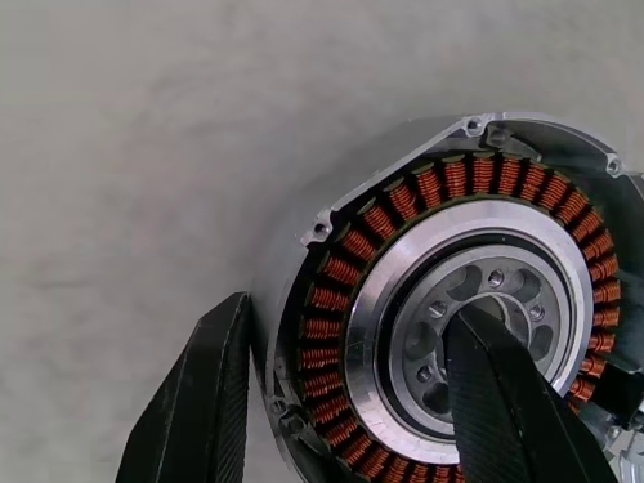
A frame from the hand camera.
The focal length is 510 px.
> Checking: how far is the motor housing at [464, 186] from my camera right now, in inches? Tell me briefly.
Close to 3.9 in.
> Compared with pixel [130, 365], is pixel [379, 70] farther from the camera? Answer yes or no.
Yes.
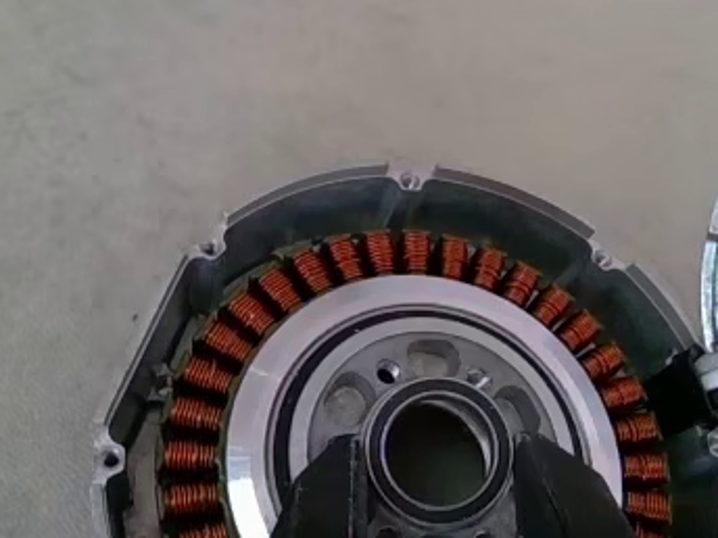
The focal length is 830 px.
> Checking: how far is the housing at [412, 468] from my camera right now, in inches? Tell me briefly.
Close to 4.2 in.
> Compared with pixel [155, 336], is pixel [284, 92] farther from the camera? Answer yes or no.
Yes.
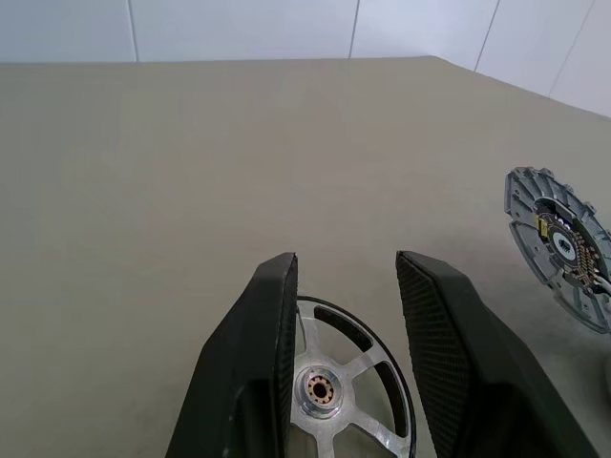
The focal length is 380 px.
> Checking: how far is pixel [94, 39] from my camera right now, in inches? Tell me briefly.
Close to 20.1 in.
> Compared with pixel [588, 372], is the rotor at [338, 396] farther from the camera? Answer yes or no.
No.
